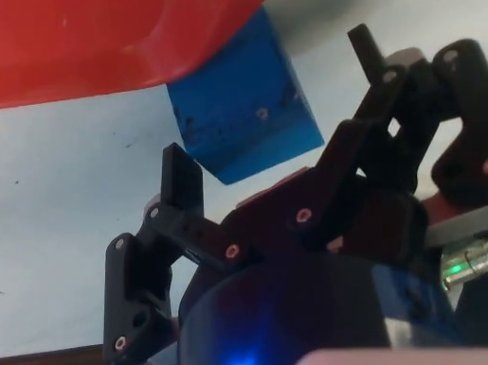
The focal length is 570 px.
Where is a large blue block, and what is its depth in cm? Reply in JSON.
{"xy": [244, 117], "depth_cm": 22.3}
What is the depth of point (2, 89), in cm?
22.4
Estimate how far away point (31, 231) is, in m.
0.38
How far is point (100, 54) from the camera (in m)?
0.23
